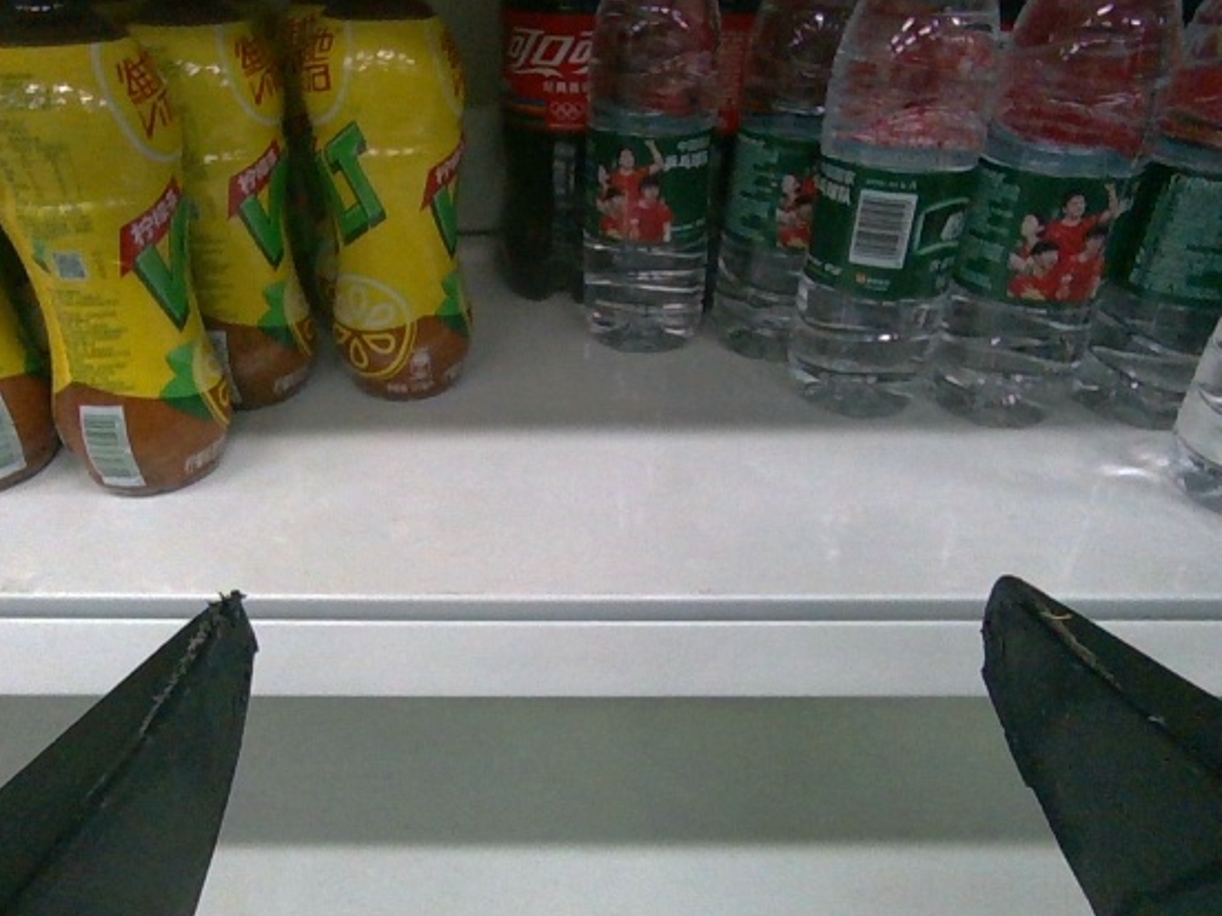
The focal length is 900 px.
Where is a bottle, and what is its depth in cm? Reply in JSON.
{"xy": [914, 69], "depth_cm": 34.8}
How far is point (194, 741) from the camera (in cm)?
8.4
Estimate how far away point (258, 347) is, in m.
0.407
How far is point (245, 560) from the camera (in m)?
0.331
